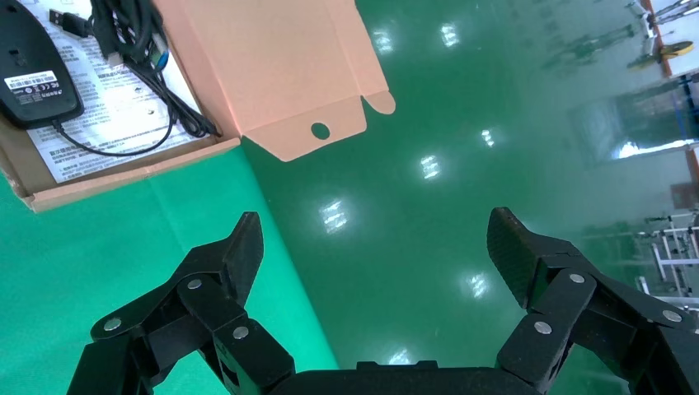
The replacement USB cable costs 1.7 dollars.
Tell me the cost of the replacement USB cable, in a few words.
1.7 dollars

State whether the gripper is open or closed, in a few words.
It is open.

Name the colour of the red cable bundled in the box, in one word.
Black

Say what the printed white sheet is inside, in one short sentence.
The printed white sheet is inside the open cardboard box.

How far does the camera sit from the box at (124, 176)? Tell me briefly.
Somewhere near 327 mm.

